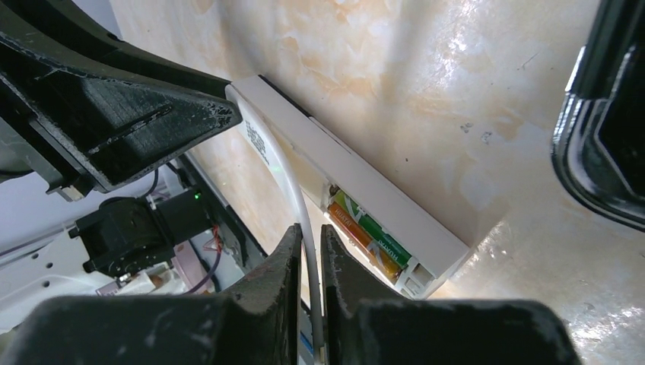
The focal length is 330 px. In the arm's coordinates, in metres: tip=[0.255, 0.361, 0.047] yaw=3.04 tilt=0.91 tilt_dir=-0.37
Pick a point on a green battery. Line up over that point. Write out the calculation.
Green battery: pixel (377, 227)
Where the gripper would land: (369, 198)
Offset right in the picture ≈ 0.023 m
Offset up in the picture ≈ 0.010 m (measured parallel to the ground, though from here the point appears below the landing spot)
Picture right, in the arm's axes = (cos(yaw), sin(yaw)) = (cos(3.04), sin(3.04)) = (-0.995, 0.101)
Picture up, in the arm's axes = (-sin(yaw), cos(yaw)) = (-0.101, -0.995)
Move = offset right × picture right + offset up × picture up = 0.023 × (-0.995, 0.101) + 0.010 × (-0.101, -0.995) = (-0.024, -0.008) m
Target = tip + move = (0.255, 0.361) + (-0.024, -0.008) = (0.231, 0.353) m
Distance to move = √((-0.024)² + (-0.008)²) = 0.025 m
Lined up to begin with (within 0.02 m)? 0.025 ≥ 0.02, so no
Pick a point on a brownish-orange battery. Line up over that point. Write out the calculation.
Brownish-orange battery: pixel (363, 243)
Where the gripper would land: (369, 198)
Offset right in the picture ≈ 0.020 m
Offset up in the picture ≈ 0.000 m
Picture right, in the arm's axes = (cos(yaw), sin(yaw)) = (cos(3.04), sin(3.04)) = (-0.995, 0.101)
Picture up, in the arm's axes = (-sin(yaw), cos(yaw)) = (-0.101, -0.995)
Move = offset right × picture right + offset up × picture up = 0.020 × (-0.995, 0.101) + 0.000 × (-0.101, -0.995) = (-0.020, 0.002) m
Target = tip + move = (0.255, 0.361) + (-0.020, 0.002) = (0.235, 0.363) m
Distance to move = √((-0.020)² + 0.002²) = 0.02010 m
Lined up to begin with (within 0.02 m)? 0.02010 ≥ 0.02, so no
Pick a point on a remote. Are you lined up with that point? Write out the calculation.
Remote: pixel (365, 179)
Where the gripper would land: (369, 198)
Offset right in the picture ≈ 0.005 m
Offset up in the picture ≈ 0.021 m
Picture right, in the arm's axes = (cos(yaw), sin(yaw)) = (cos(3.04), sin(3.04)) = (-0.995, 0.101)
Picture up, in the arm's axes = (-sin(yaw), cos(yaw)) = (-0.101, -0.995)
Move = offset right × picture right + offset up × picture up = 0.005 × (-0.995, 0.101) + 0.021 × (-0.101, -0.995) = (-0.007, -0.020) m
Target = tip + move = (0.255, 0.361) + (-0.007, -0.020) = (0.248, 0.341) m
Distance to move = √((-0.007)² + (-0.020)²) = 0.021 m
Lined up (within 0.02 m)? 0.021 ≥ 0.02, so no
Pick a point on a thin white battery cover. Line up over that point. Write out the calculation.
Thin white battery cover: pixel (286, 172)
Where the gripper would land: (369, 198)
Offset right in the picture ≈ -0.019 m
Offset up in the picture ≈ 0.021 m
Picture right, in the arm's axes = (cos(yaw), sin(yaw)) = (cos(3.04), sin(3.04)) = (-0.995, 0.101)
Picture up, in the arm's axes = (-sin(yaw), cos(yaw)) = (-0.101, -0.995)
Move = offset right × picture right + offset up × picture up = -0.019 × (-0.995, 0.101) + 0.021 × (-0.101, -0.995) = (0.017, -0.023) m
Target = tip + move = (0.255, 0.361) + (0.017, -0.023) = (0.272, 0.338) m
Distance to move = √(0.017² + (-0.023)²) = 0.029 m
Lined up to begin with (within 0.02 m)? 0.029 ≥ 0.02, so no
